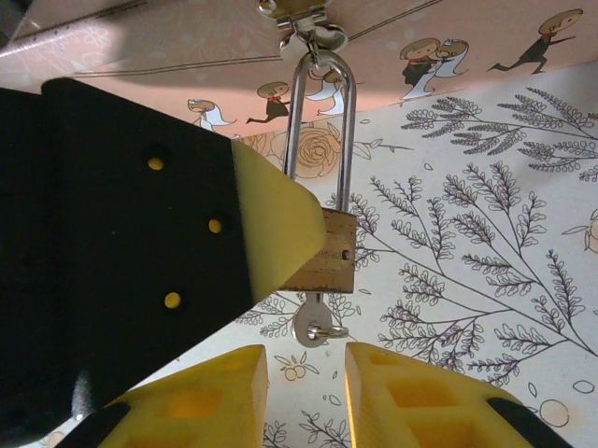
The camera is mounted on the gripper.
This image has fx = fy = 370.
[request] Across and up/down, how far is the padlock at (334,253) from where the TCP is pointing?
[reply] Right 1 centimetre, then up 2 centimetres.
